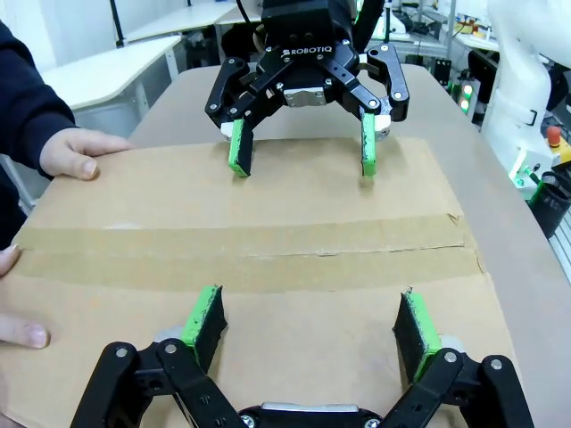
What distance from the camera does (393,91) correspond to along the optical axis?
0.672 feet

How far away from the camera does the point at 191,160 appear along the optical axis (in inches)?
10.36

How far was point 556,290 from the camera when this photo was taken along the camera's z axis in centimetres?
25.5

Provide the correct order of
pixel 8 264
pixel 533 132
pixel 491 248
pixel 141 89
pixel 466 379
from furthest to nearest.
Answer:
pixel 141 89 → pixel 533 132 → pixel 491 248 → pixel 8 264 → pixel 466 379

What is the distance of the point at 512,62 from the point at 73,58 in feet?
5.823

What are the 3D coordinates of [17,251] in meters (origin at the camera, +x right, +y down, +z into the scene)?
(-0.215, 0.026, 0.194)

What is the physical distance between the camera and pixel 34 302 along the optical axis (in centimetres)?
16.7

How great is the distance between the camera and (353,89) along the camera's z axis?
211 mm

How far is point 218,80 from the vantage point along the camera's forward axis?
0.789 feet

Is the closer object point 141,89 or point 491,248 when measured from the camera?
point 491,248

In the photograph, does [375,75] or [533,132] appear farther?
[533,132]

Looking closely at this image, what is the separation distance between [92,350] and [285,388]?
107 mm

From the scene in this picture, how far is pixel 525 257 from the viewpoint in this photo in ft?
0.949

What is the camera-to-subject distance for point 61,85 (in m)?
0.880

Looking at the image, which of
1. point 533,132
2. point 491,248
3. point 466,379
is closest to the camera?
point 466,379

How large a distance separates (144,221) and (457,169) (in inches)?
15.13

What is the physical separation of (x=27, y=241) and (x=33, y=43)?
5.036ft

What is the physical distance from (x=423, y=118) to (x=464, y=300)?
422 millimetres

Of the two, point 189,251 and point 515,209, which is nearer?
point 189,251

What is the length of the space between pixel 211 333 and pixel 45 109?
349mm

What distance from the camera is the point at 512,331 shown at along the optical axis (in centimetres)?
23.3

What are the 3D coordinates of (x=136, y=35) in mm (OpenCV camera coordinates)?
(-799, -986, 1414)

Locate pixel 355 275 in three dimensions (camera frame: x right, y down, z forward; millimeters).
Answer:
(39, 31, 175)
